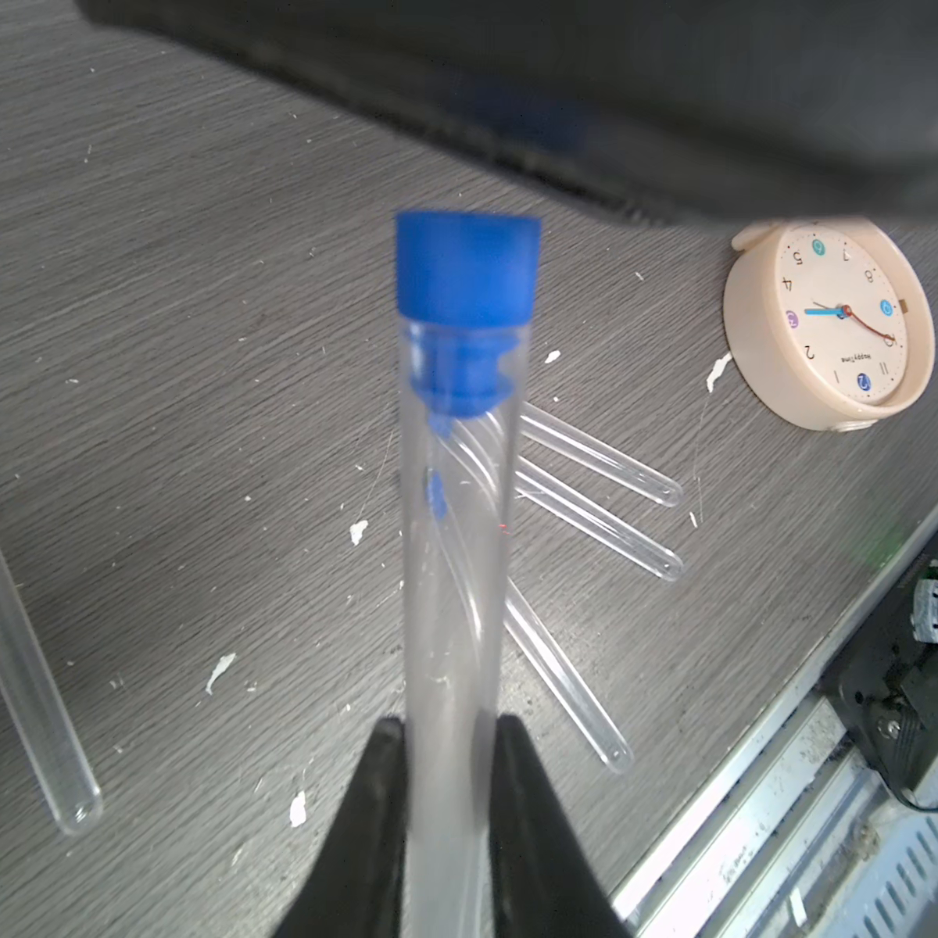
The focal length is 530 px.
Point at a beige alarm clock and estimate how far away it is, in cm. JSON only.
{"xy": [824, 301], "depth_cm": 30.9}
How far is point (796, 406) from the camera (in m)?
0.306
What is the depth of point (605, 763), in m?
0.245
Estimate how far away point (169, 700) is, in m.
0.202
